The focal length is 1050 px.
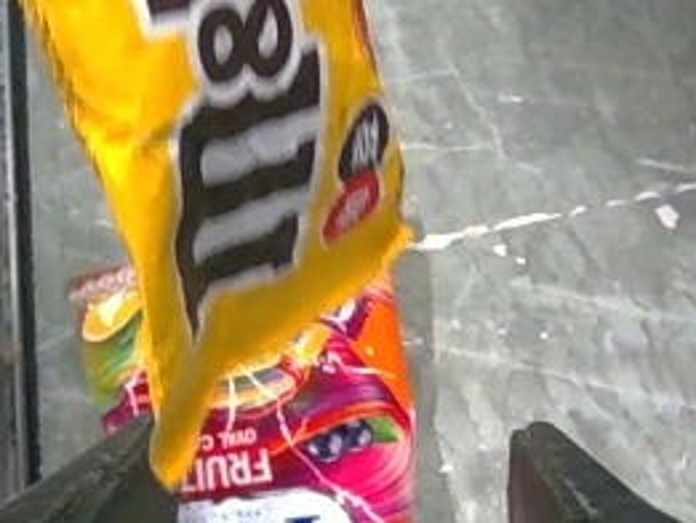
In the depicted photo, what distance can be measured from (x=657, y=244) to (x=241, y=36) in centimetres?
27.7

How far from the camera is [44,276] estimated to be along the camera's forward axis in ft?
1.449

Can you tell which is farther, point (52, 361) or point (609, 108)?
point (52, 361)

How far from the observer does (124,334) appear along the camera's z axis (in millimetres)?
372

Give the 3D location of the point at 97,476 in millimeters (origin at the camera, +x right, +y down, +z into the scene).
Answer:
(-28, 24, 115)

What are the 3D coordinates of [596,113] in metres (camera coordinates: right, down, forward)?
(0.091, -0.054, 0.386)

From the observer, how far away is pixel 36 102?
0.468 m

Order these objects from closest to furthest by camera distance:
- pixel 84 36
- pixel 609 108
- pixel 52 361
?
pixel 84 36 → pixel 609 108 → pixel 52 361

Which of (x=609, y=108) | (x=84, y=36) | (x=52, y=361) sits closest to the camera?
(x=84, y=36)

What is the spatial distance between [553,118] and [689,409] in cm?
11.8

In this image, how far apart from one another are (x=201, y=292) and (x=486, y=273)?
0.270m

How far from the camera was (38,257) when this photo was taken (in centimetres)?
44.5

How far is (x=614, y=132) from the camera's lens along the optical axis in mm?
382

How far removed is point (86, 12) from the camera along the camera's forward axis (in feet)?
0.362

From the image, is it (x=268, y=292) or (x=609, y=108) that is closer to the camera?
(x=268, y=292)

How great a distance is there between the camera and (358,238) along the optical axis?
138 mm

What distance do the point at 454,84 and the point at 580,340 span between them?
0.112 meters

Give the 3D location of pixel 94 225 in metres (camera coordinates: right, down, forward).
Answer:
(-0.105, -0.014, 0.440)

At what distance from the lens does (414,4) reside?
422 millimetres

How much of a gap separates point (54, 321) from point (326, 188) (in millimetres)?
327

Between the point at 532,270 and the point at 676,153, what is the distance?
66mm

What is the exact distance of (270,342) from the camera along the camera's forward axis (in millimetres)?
132
